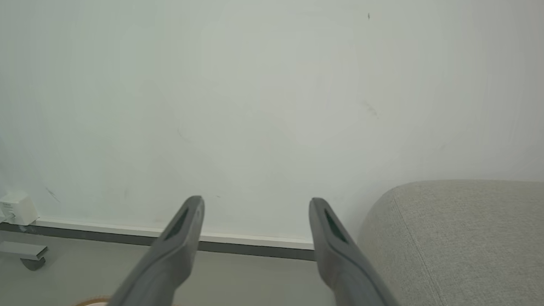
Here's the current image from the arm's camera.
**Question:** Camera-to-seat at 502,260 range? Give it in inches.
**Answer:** 10.9 inches.

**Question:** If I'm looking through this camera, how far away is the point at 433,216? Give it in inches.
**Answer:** 14.6 inches.

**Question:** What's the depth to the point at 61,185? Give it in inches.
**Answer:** 30.4 inches.

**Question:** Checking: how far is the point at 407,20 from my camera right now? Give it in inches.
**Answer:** 19.8 inches.

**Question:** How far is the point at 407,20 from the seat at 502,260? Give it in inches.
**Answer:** 16.3 inches.

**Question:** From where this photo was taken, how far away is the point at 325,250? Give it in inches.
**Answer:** 3.3 inches.

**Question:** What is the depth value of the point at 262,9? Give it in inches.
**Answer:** 20.9 inches.

